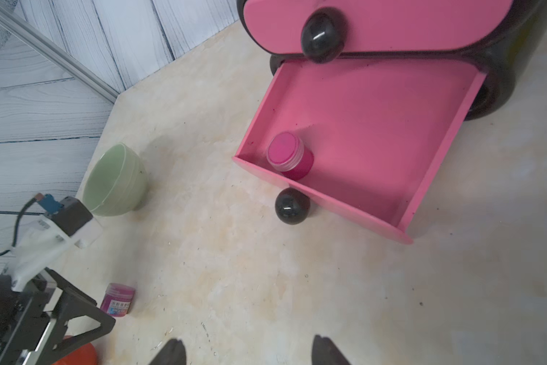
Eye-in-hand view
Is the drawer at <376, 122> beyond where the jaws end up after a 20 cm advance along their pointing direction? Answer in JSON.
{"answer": false}

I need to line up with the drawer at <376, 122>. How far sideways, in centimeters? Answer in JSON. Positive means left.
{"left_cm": -10.2}

